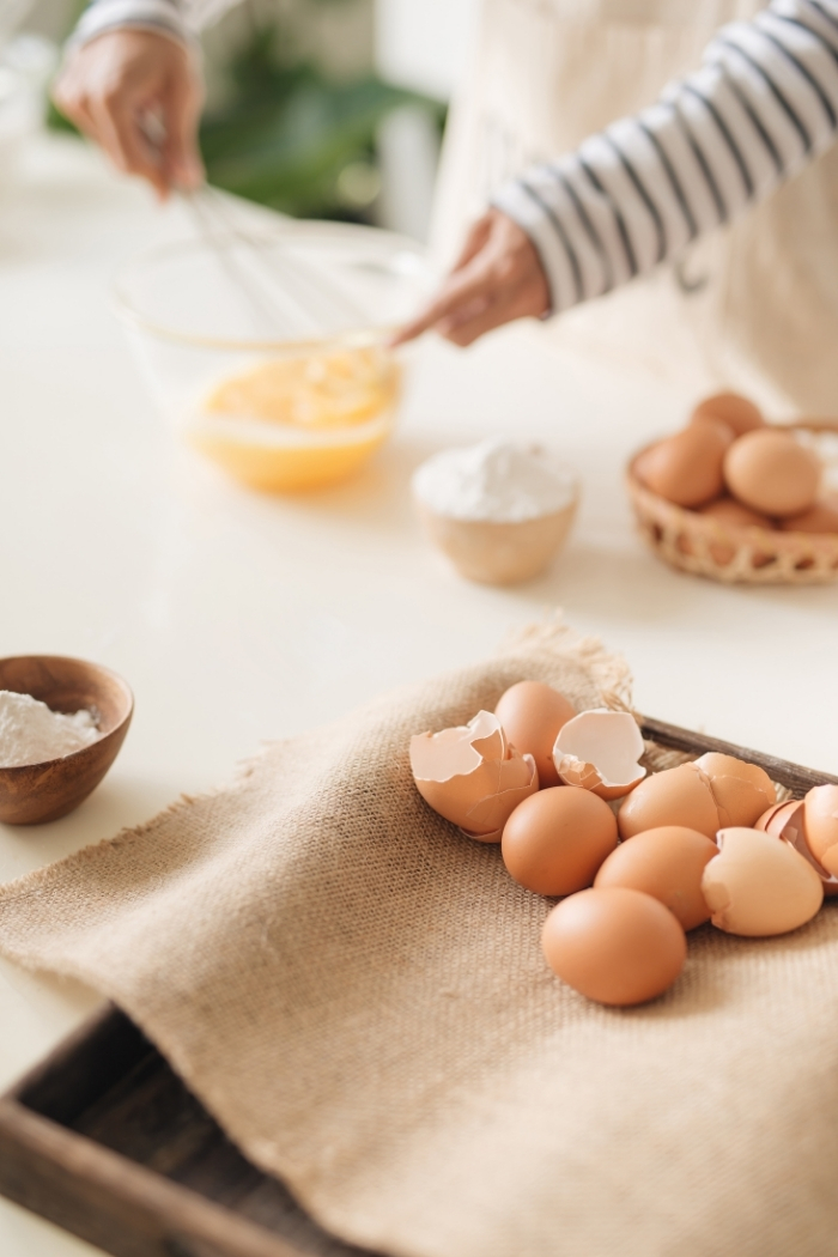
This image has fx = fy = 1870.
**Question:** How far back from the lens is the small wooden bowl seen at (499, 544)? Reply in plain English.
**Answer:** The camera is 1.040 m from the small wooden bowl seen at (499, 544).

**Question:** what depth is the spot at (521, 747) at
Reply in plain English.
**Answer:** 0.864 m from the camera.

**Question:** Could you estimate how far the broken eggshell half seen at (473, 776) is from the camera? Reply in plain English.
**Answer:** Maybe 0.837 m.

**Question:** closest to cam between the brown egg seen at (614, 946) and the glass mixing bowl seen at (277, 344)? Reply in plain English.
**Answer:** Going with the brown egg.

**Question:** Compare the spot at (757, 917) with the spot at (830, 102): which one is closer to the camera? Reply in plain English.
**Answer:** That would be the spot at (757, 917).

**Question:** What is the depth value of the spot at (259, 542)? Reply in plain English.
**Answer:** The depth is 1.115 m.

